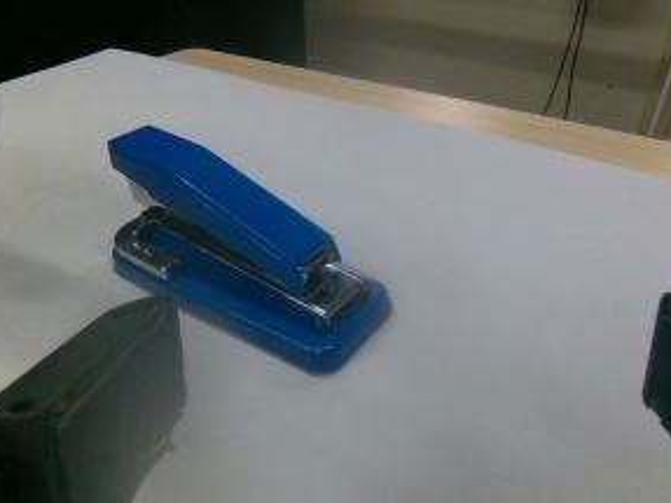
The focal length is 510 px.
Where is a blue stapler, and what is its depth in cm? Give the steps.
Position in the image: (218, 249)
Opposite edges: (199, 316), (267, 193)
Apparent size = √((267 − 199)² + (316 − 193)²) = 141 px
Actual size ≈ 5.8 cm
Depth = focal length × actual size ÷ apparent size = 510 × 5.8 ÷ 141 = 21.0 cm
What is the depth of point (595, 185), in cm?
28.5
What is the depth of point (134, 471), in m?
0.074
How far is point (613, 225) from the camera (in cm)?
25.5
